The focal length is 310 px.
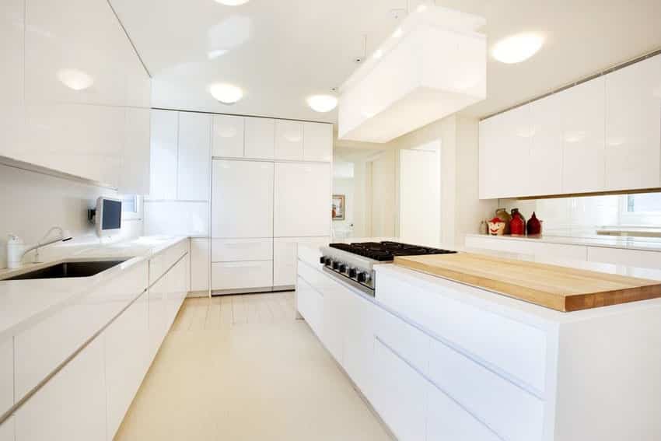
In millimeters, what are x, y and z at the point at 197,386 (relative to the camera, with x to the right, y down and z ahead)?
(-885, 1104, 2082)

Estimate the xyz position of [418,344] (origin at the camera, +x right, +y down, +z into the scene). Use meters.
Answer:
(0.36, 0.50, 1.27)

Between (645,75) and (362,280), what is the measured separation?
294 centimetres

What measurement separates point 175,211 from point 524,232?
4507 millimetres

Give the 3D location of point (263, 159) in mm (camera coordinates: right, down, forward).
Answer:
(-948, -866, 4426)

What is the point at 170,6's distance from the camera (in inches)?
81.7

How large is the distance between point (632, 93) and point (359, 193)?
397 centimetres

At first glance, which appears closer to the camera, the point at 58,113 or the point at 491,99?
the point at 58,113

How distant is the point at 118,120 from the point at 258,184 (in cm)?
218

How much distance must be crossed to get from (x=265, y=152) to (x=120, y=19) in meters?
2.34

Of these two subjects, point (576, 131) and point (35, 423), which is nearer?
point (35, 423)

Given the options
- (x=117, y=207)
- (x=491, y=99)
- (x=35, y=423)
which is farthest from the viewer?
(x=491, y=99)

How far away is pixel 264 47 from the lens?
102 inches

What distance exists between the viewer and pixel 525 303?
92cm

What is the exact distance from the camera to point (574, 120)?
3.11 m

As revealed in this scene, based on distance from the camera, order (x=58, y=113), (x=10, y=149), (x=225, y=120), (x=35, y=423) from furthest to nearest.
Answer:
(x=225, y=120) > (x=58, y=113) > (x=10, y=149) > (x=35, y=423)

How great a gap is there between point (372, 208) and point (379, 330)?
172 inches

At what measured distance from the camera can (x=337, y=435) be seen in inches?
64.6

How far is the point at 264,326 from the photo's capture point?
3.17m

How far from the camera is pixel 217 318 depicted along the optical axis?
342cm

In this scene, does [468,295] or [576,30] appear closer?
[468,295]

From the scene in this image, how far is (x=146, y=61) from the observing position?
280cm

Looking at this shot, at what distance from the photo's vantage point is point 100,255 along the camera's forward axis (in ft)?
7.06
